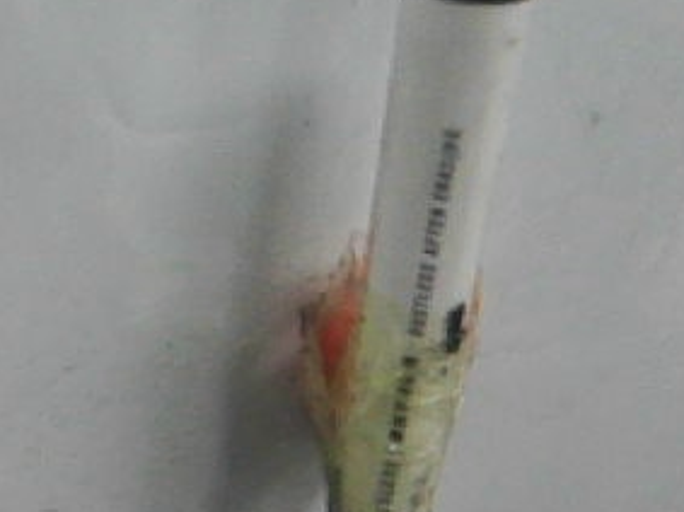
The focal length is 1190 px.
distance from the marker at (433, 276) to the spot at (102, 225) ... 40 millimetres.
d(the spot at (334, 95), the spot at (598, 375)) ... 77 millimetres.
Euclidean distance the spot at (332, 390) to the spot at (431, 322) ... 21 millimetres.
front-most of the spot at (332, 390), the spot at (13, 165) ... The spot at (13, 165).
depth reading for the marker at (433, 276) ... 145 millimetres.
the spot at (431, 322) z-depth ... 147 millimetres.
spatial distance the spot at (317, 80) to the spot at (13, 165) ... 38 millimetres.
the spot at (598, 375) vs the spot at (334, 95) nearer ... The spot at (334, 95).
